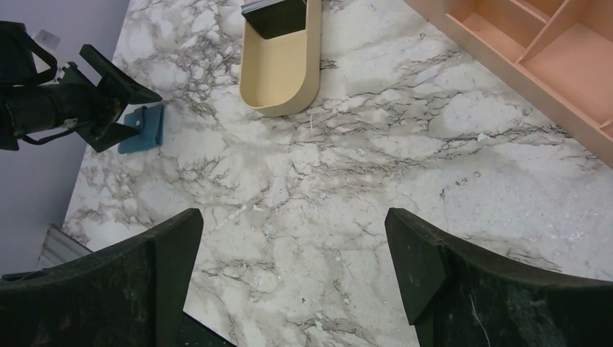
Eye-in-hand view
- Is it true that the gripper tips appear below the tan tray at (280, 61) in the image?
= yes
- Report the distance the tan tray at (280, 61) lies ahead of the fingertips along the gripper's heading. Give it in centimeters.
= 31.9
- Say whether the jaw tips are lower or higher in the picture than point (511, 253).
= higher
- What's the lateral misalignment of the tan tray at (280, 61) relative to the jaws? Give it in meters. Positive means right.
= -0.029
